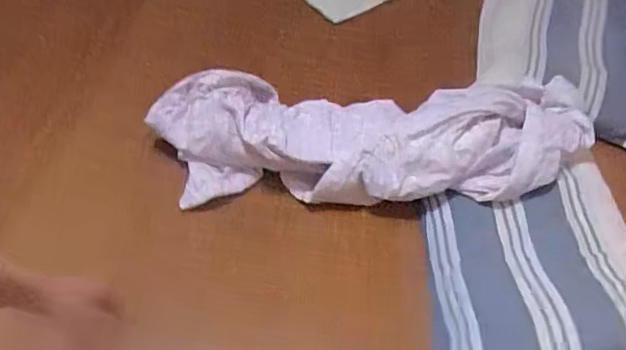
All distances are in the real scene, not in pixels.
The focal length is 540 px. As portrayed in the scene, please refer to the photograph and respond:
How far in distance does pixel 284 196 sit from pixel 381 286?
0.273m

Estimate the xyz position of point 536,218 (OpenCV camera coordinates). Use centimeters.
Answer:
(45.0, 8.7, 107.4)

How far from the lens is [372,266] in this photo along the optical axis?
110.0 cm

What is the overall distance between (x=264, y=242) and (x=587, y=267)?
634mm

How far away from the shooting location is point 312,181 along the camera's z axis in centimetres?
111.8

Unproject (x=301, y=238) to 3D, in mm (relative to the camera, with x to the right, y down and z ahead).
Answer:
(-24, 130, 1114)

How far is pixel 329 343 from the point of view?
3.337 ft

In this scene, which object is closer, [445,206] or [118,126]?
[445,206]

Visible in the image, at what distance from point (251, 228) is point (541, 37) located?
3.872 feet

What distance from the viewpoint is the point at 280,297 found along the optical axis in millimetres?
1068

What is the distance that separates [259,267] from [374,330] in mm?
261

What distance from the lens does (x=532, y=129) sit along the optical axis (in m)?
1.145

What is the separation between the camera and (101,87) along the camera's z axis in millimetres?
1236

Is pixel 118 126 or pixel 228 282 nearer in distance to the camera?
pixel 228 282

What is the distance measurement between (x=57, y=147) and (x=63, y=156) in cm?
2.6

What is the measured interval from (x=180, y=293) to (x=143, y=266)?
4.24 inches

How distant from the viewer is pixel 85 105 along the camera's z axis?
4.069ft

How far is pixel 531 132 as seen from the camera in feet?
3.749

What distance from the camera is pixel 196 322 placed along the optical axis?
1017 millimetres

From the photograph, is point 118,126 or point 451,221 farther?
point 118,126

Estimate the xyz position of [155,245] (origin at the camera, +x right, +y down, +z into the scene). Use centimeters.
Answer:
(-32.1, 14.4, 111.4)
